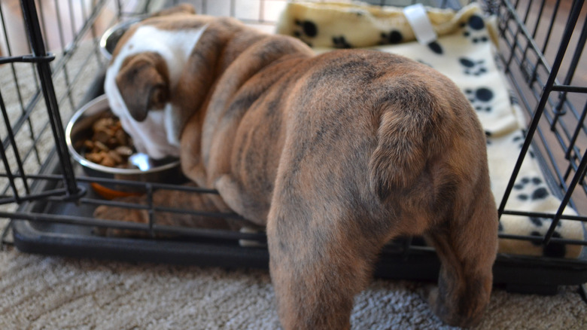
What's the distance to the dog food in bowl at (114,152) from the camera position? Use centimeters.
About 94 cm.
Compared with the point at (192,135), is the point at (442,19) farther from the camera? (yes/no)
Yes.
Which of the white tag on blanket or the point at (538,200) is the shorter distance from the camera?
The point at (538,200).
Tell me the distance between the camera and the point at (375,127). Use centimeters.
About 63 cm.
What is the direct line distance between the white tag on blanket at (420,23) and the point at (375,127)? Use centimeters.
About 47 cm.
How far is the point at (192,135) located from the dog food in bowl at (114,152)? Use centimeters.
About 12 cm.
